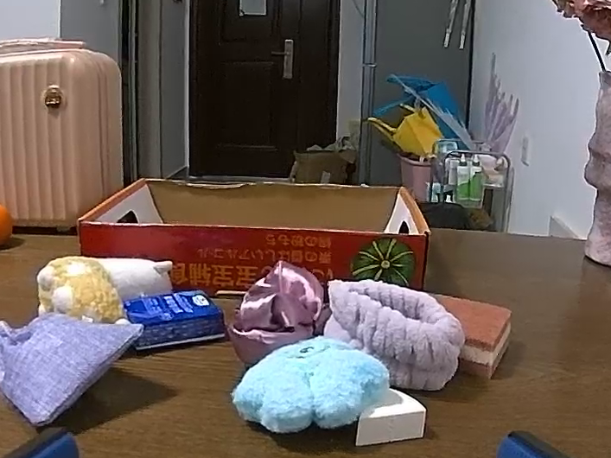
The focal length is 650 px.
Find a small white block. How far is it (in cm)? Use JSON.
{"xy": [391, 419], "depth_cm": 37.9}
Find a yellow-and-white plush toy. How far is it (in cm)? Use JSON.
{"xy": [86, 288], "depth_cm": 47.7}
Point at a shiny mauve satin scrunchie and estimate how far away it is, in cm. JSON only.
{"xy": [276, 314], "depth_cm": 44.1}
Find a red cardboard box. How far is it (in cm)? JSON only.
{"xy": [255, 244], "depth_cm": 58.1}
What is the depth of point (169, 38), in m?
4.453
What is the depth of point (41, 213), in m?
0.797
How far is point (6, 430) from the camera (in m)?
0.376
